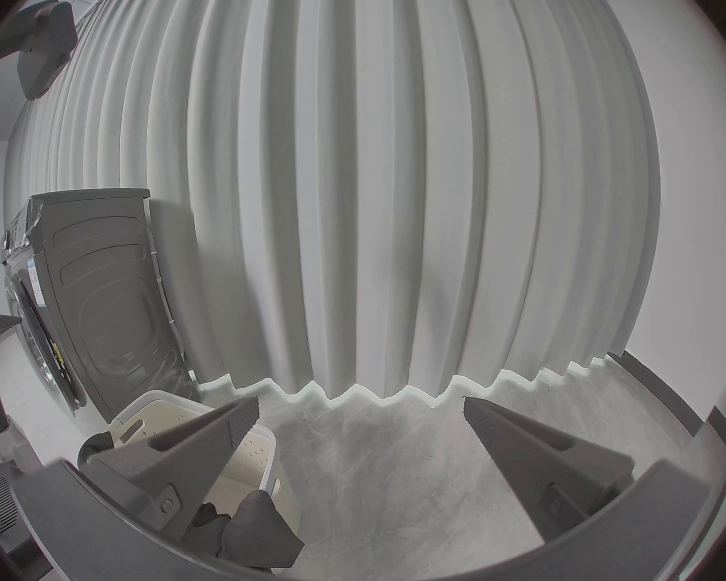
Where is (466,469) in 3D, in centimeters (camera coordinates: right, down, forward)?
(32.1, 54.8, 51.7)

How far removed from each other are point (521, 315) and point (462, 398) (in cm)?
41.2

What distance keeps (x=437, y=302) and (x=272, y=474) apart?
63.6 cm

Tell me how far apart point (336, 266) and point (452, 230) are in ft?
1.19

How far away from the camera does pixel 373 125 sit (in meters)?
0.54

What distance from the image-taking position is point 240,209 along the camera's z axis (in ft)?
2.15

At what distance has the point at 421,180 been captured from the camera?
1.986 feet

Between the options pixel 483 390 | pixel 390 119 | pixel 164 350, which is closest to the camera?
pixel 390 119

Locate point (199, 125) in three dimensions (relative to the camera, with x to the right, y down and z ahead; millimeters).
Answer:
(-513, -524, 478)

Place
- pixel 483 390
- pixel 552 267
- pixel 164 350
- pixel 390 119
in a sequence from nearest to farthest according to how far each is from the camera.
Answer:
pixel 390 119, pixel 164 350, pixel 552 267, pixel 483 390

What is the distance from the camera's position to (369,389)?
840mm

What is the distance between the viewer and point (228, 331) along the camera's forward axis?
730mm

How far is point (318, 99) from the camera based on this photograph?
18.59 inches

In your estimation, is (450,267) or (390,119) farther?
(450,267)

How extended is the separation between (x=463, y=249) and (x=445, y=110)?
417 millimetres

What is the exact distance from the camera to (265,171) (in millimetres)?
540

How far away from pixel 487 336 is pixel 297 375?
2.465 ft

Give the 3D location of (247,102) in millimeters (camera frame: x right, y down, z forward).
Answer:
(-360, -595, 501)

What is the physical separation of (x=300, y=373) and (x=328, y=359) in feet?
0.55

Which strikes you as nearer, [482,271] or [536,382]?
[482,271]

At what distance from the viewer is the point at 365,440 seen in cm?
65.1

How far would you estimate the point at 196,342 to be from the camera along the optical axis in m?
0.74

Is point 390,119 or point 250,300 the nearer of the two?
point 390,119
